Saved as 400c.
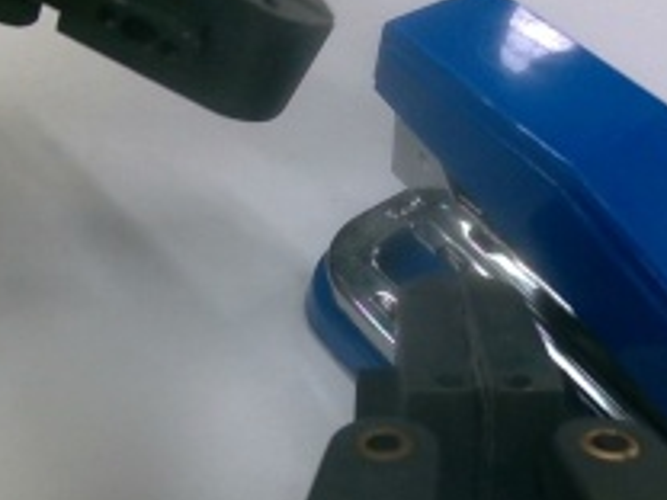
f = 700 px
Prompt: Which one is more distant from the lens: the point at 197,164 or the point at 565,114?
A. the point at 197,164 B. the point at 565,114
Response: A

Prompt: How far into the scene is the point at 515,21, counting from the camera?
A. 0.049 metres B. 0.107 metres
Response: B

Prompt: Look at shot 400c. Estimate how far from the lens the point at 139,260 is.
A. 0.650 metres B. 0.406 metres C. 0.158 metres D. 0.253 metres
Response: C

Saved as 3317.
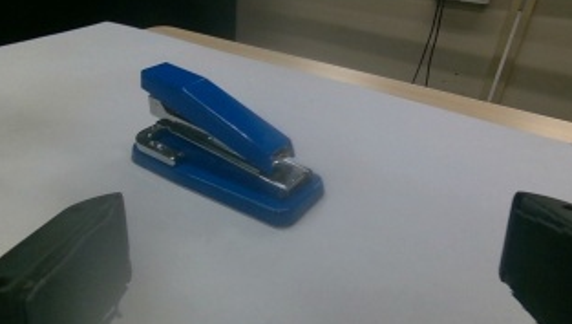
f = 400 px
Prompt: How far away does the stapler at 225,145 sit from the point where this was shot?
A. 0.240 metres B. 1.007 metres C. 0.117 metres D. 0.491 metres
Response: A

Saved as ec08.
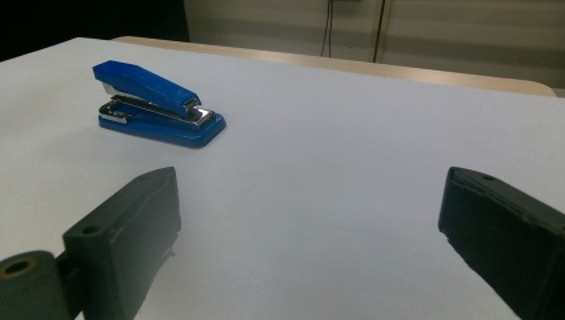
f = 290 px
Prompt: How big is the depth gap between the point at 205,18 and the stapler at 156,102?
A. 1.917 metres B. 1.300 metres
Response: B

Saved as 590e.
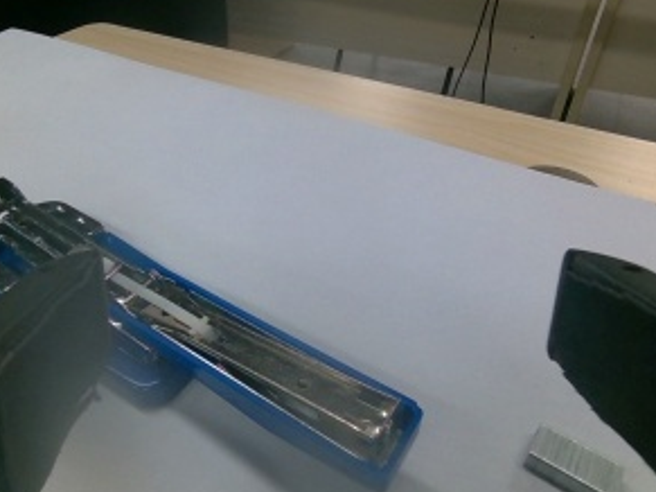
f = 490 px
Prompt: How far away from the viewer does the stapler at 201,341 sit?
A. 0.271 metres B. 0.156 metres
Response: B

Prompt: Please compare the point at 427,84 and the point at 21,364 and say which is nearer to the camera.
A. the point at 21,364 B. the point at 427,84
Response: A

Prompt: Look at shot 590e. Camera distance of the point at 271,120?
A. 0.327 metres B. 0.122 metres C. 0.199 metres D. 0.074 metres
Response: A

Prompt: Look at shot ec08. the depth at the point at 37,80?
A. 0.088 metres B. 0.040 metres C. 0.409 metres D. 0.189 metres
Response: C

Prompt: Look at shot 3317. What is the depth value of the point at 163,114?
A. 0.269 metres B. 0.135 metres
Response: A

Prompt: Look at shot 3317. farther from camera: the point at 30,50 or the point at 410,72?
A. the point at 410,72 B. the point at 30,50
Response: A

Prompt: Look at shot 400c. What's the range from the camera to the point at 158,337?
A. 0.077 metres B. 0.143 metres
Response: B

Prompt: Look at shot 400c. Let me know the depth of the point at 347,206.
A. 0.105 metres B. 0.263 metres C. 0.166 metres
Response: C

